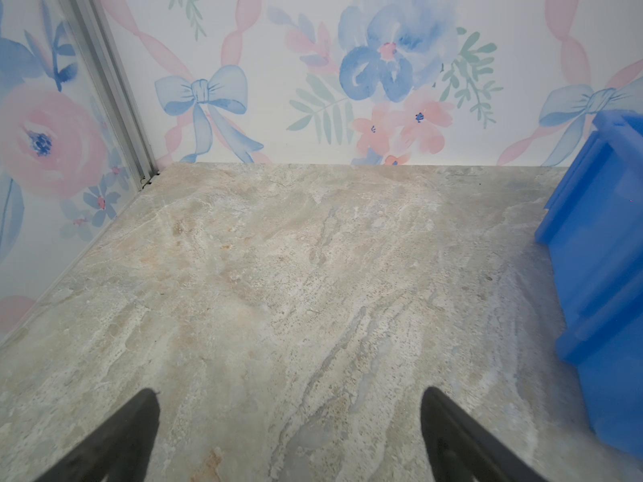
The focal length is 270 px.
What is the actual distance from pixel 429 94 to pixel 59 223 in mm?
511

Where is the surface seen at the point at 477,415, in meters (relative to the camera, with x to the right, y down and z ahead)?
(0.098, 0.104, 0.183)

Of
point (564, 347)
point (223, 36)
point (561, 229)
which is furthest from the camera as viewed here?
point (223, 36)

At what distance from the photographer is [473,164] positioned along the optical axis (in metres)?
0.474

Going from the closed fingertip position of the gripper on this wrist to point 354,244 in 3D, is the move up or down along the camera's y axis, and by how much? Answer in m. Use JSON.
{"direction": "up", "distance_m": 0.049}

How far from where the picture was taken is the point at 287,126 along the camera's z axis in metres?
0.418

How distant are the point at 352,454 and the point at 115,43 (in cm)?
51.3

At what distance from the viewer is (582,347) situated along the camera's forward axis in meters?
0.196

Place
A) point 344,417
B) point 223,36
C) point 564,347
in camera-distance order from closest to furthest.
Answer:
point 344,417 < point 564,347 < point 223,36

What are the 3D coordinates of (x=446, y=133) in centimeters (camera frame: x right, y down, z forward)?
(19.1, -15.7, 44.8)

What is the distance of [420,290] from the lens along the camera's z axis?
257 mm

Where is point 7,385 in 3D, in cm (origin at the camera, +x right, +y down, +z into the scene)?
(-22.6, 9.7, 16.7)

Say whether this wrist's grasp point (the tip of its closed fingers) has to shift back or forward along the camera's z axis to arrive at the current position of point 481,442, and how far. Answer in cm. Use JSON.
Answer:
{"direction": "back", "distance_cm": 2.1}

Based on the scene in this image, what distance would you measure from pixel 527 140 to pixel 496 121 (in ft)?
0.204

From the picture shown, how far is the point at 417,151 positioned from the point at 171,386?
0.445 metres

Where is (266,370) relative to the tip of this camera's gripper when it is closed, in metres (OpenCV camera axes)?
(-0.029, 0.036, 0.099)

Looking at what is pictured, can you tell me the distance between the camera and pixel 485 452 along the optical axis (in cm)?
6.9

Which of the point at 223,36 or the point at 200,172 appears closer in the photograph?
the point at 223,36

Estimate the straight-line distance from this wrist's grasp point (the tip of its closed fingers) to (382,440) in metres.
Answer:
0.107

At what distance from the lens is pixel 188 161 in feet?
1.428

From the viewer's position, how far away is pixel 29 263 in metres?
0.248

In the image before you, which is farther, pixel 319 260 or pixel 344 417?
pixel 319 260

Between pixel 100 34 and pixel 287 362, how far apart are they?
449 millimetres

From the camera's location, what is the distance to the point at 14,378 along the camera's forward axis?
0.170 metres

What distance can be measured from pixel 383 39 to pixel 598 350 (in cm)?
37.0

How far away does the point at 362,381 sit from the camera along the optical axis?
19.3 cm

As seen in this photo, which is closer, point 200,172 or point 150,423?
point 150,423
